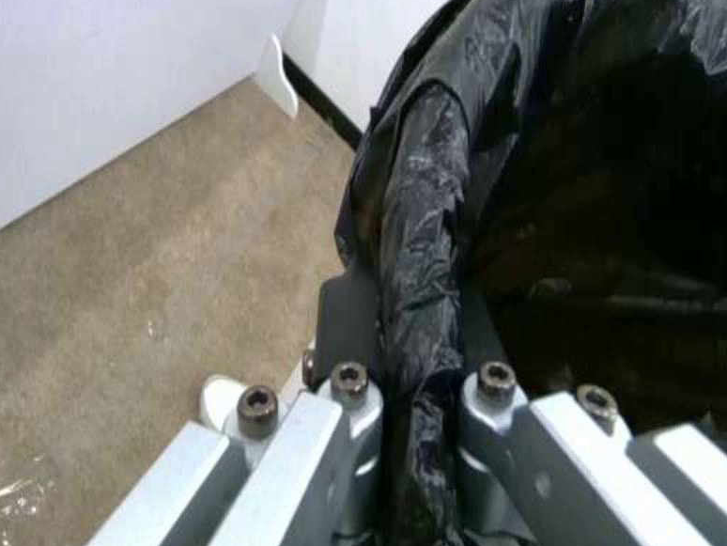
* **measured depth of the point at (595,111):** 17 cm
* **relative depth the point at (24,179) wrt the point at (676,0):** 43 cm
* **farther of the point at (355,76) and the point at (714,51):** The point at (355,76)
* **distance from camera to the point at (377,16):** 116 cm
